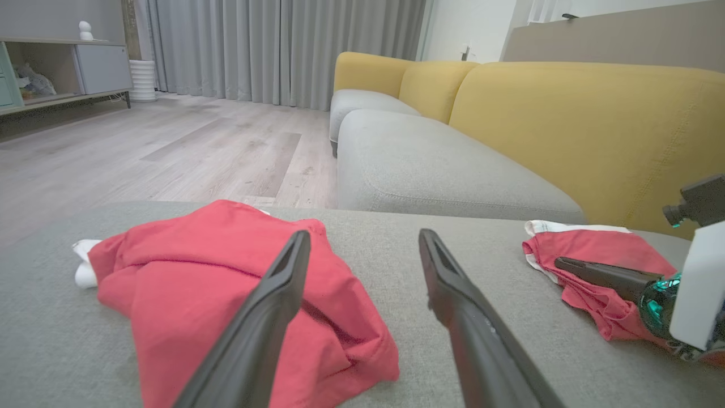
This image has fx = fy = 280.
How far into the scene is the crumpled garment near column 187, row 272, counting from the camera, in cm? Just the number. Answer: 14.9
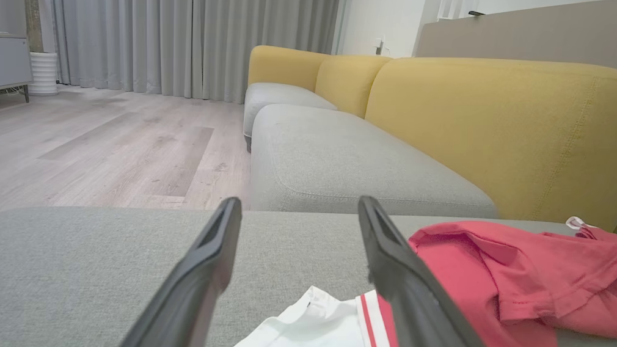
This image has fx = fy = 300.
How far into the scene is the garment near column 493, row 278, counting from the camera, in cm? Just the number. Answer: 23.4
